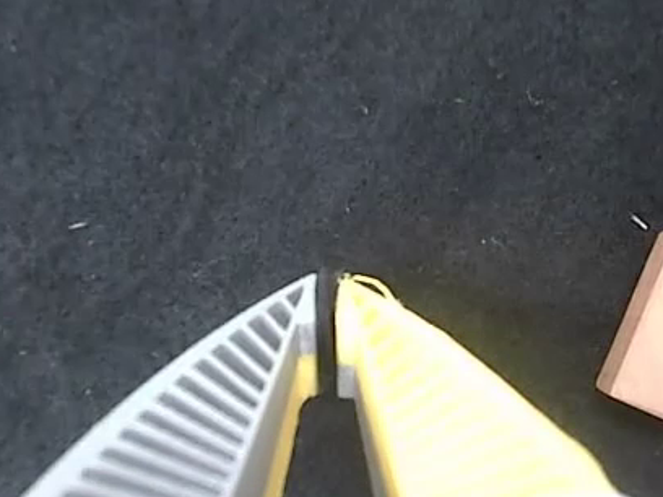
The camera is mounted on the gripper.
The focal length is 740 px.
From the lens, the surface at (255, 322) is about 0.118 m away.
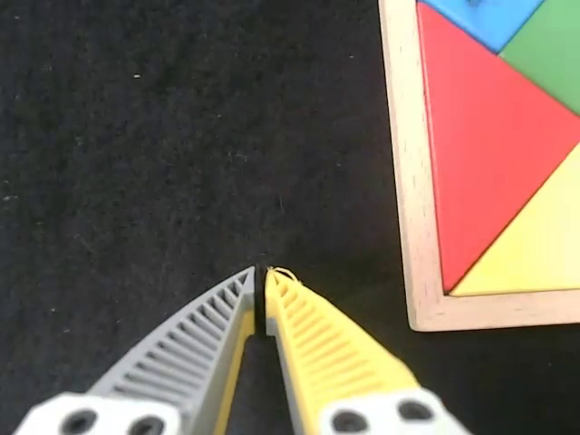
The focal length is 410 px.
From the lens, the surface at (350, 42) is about 0.145 m away.
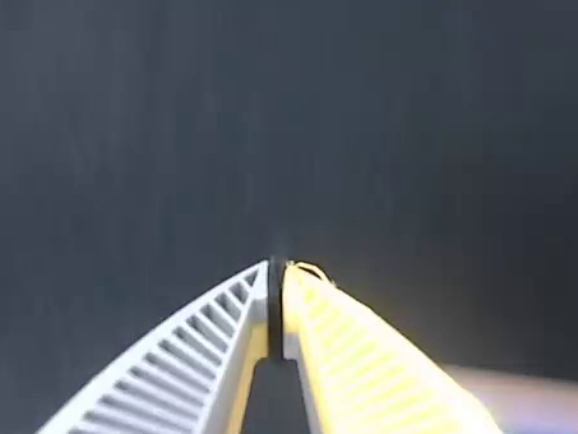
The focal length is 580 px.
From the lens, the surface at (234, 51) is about 0.314 m away.
